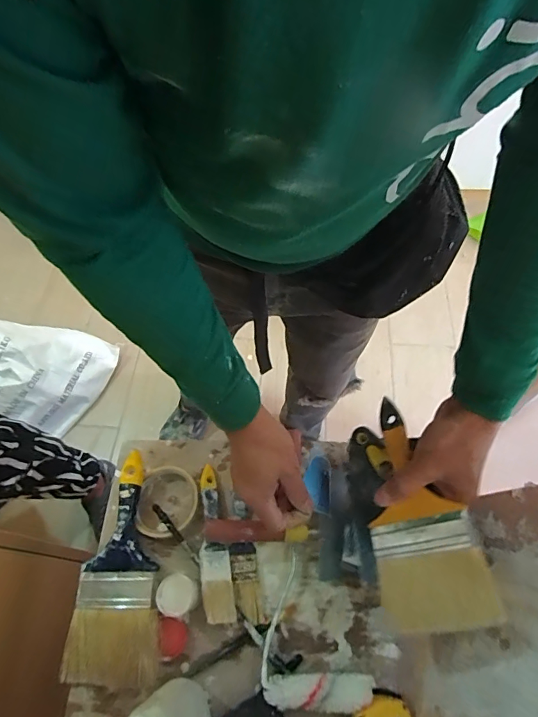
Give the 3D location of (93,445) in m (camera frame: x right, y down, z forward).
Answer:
(-0.482, 0.238, 1.168)

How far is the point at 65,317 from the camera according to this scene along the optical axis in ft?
4.42

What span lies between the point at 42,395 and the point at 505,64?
1214 millimetres

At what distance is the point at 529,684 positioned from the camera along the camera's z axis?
0.36m

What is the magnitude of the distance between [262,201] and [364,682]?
47.3 cm

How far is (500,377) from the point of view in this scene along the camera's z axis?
1.255 feet

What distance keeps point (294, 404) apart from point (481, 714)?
0.63 metres

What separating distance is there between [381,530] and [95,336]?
1.09m

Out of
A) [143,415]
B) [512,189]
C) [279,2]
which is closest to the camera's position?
[279,2]

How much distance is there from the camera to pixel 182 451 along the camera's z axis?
59.5 centimetres

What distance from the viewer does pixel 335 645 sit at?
0.48 m

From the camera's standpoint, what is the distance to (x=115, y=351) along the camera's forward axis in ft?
4.24

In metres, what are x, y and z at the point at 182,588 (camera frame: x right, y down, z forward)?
(-0.095, 0.251, 0.465)

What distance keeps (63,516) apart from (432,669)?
941 millimetres

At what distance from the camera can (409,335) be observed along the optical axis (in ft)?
4.22

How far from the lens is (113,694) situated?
45.0 centimetres

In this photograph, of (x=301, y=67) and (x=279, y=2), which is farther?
(x=301, y=67)

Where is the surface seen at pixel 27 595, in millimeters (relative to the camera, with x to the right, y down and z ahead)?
(-329, 323, 581)

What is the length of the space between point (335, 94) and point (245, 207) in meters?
0.12

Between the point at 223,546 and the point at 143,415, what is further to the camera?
the point at 143,415

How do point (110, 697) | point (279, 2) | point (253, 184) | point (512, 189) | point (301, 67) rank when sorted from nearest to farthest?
point (279, 2) → point (301, 67) → point (253, 184) → point (512, 189) → point (110, 697)

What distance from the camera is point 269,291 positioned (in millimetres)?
569

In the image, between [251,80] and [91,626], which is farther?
[91,626]
